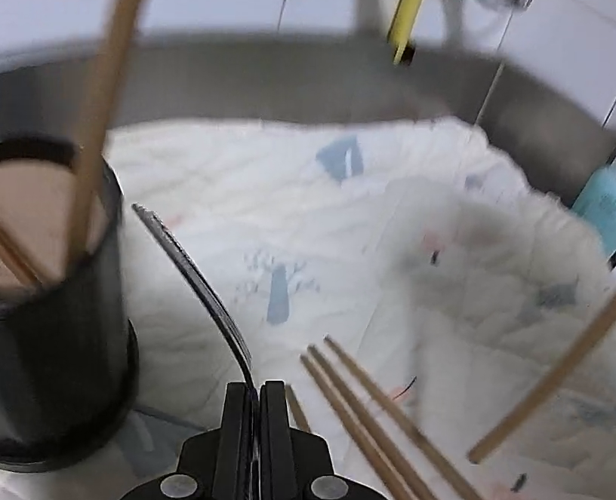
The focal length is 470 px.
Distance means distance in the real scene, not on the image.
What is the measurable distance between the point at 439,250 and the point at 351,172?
9.6 cm

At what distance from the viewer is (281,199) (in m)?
0.349

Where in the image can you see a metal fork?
(196, 277)

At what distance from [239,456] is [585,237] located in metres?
0.390

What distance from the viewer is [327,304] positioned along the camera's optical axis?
0.290 metres

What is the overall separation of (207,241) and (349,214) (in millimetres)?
115

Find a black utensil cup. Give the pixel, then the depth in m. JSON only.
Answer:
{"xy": [19, 323], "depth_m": 0.114}

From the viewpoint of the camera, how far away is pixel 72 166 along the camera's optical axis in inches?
6.82

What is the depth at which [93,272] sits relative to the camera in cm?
13.4

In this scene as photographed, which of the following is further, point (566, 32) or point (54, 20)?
point (566, 32)

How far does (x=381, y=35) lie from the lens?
15.60 inches

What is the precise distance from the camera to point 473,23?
45.8 centimetres

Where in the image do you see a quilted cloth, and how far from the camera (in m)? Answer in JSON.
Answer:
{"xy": [449, 277], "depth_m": 0.339}

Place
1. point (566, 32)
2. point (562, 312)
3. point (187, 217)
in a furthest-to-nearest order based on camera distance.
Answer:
1. point (566, 32)
2. point (562, 312)
3. point (187, 217)

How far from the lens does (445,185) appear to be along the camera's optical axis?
42.2cm

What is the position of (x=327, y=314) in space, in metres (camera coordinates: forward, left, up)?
(0.284, -0.012, -0.040)

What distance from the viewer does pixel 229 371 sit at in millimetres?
238

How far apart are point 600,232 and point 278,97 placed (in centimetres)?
33.8

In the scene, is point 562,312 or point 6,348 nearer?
point 6,348

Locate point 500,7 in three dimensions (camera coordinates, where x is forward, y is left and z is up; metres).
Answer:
(0.463, -0.233, 0.285)
